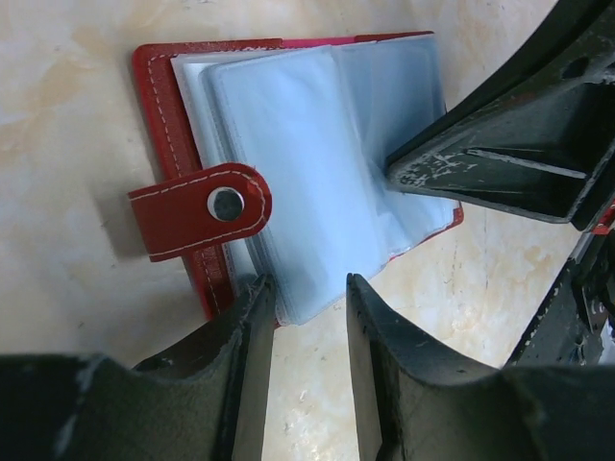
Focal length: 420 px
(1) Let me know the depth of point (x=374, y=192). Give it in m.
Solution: 0.183 metres
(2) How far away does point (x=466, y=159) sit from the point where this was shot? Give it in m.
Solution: 0.175 metres
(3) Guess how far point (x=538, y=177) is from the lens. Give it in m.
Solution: 0.180 metres
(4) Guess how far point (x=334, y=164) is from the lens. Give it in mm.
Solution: 166 millimetres
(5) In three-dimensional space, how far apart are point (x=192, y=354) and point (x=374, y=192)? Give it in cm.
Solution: 12.3 centimetres
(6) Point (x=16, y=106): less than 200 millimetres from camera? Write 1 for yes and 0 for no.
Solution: 1
